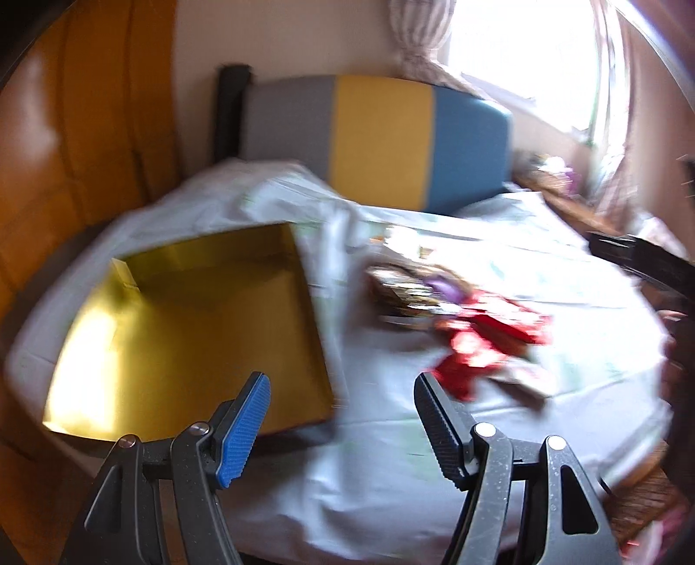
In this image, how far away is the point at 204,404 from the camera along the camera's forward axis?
0.203 meters

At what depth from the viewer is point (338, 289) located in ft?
1.077

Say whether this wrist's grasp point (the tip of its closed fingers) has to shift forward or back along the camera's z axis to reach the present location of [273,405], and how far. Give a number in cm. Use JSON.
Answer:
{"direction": "forward", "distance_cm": 7.9}

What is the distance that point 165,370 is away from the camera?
0.729ft

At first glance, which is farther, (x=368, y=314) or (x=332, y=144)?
(x=332, y=144)

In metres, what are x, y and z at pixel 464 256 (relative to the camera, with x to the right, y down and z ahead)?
(0.207, -0.079, 0.413)

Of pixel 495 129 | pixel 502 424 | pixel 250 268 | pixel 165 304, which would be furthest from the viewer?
pixel 495 129

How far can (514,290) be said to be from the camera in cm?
35.8

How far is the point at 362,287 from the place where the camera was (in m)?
0.330

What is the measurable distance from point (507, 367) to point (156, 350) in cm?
37.6

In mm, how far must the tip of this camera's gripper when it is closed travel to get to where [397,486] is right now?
116

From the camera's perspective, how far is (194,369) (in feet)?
0.746

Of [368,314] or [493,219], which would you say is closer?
[368,314]

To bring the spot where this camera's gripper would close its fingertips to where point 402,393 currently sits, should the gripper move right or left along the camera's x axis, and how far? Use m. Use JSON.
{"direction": "right", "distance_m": 0.054}

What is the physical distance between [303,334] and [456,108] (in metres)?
1.066

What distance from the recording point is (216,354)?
0.242 m

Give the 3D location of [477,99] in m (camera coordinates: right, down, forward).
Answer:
(0.558, -0.839, 0.748)

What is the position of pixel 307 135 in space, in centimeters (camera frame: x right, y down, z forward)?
(-12.9, -64.3, 87.0)

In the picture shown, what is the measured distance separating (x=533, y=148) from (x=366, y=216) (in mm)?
1380

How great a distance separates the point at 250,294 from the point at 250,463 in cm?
19.5

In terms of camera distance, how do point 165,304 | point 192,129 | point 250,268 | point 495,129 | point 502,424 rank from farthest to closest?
point 192,129
point 495,129
point 250,268
point 165,304
point 502,424

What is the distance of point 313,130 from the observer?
86.1 centimetres

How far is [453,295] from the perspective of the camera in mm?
291

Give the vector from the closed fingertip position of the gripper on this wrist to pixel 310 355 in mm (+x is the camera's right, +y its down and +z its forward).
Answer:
(-29, 15, 119)

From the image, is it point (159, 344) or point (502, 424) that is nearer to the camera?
point (502, 424)

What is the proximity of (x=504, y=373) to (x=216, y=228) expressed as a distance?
0.487m

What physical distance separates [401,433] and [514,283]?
0.326 m
